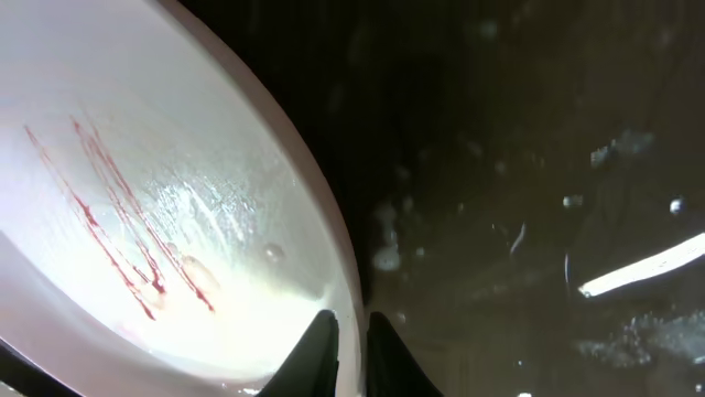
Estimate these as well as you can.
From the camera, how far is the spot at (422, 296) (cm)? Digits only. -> 9.9
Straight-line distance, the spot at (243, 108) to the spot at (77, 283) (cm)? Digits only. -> 12.0
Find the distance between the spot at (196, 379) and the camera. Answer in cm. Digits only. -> 14.9
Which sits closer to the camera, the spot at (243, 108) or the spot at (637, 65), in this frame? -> spot at (637, 65)
